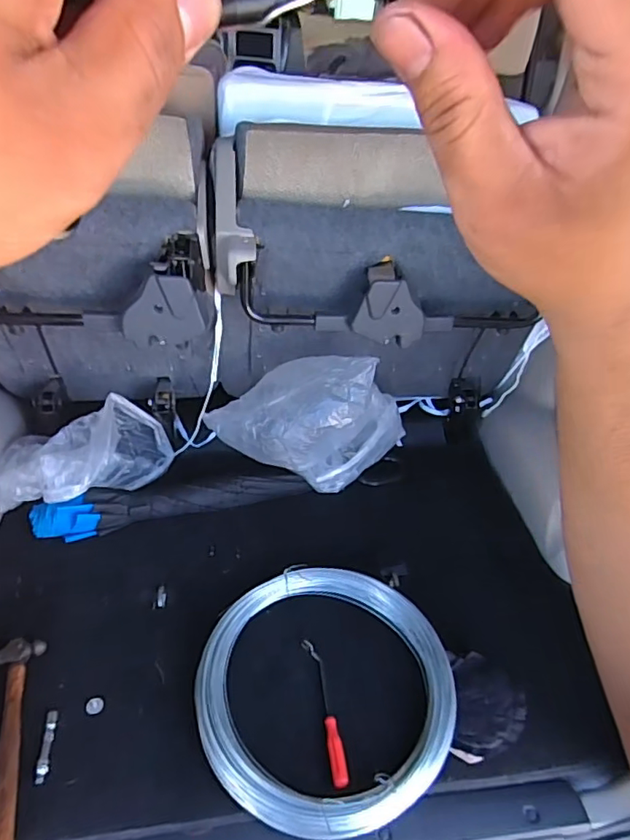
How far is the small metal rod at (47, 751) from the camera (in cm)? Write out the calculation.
Edges: (54, 709), (39, 785)
True span ≈ 11.3 cm
Span in the image = √((54 - 39)² + (785 - 709)²) = 77 px
Focal length ≈ 540 px
Distance = focal length × true span / span in the image = 540 × 11.3 / 77 = 79.2 cm
